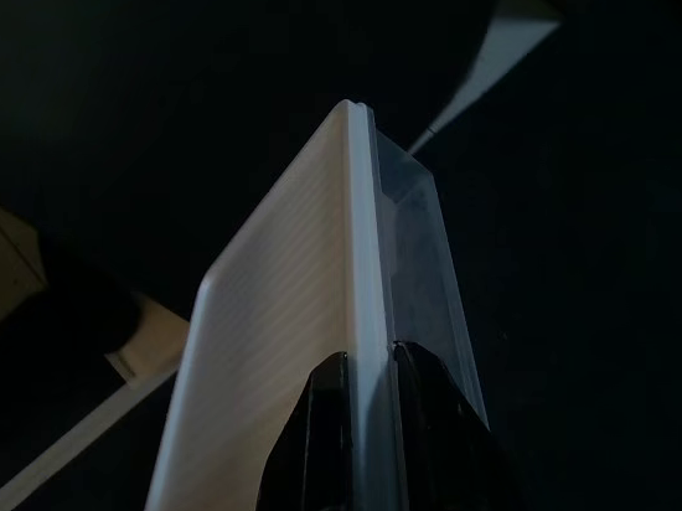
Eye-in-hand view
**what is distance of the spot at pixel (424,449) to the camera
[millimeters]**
77 mm

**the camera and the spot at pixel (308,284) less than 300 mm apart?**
yep

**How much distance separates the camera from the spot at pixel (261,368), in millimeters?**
186 mm

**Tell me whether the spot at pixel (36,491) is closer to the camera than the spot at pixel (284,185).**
nope

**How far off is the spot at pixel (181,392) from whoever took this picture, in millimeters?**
256 mm

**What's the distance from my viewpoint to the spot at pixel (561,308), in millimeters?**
661 mm

